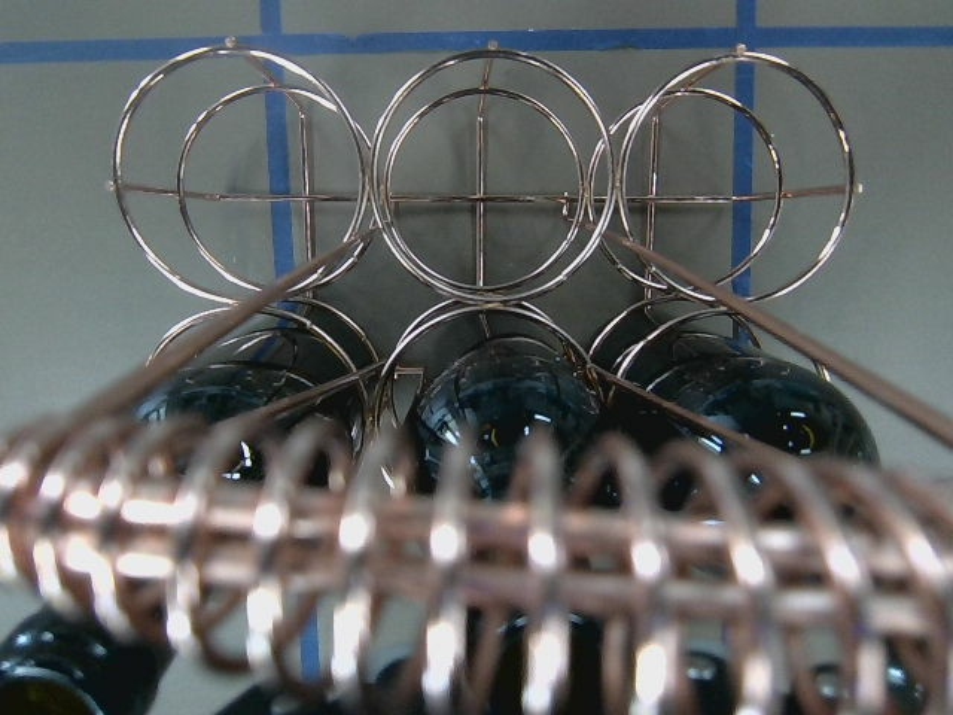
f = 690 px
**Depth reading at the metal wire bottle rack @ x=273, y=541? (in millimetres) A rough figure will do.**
118 mm

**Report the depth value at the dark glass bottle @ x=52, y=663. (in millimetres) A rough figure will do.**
111 mm

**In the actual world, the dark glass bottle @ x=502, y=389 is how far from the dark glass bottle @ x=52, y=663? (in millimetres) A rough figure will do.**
131 mm

